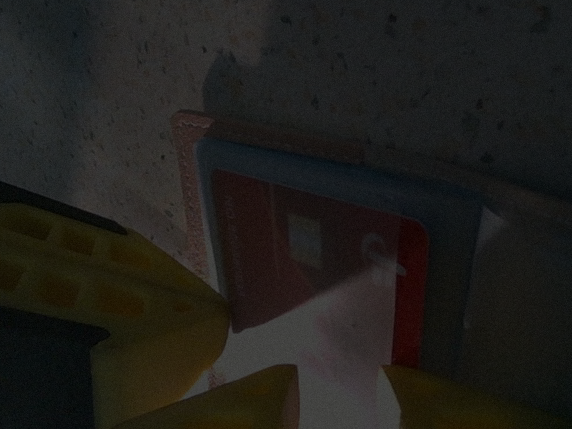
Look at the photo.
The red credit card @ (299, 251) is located 1.2 inches from the end effector's fingertips.
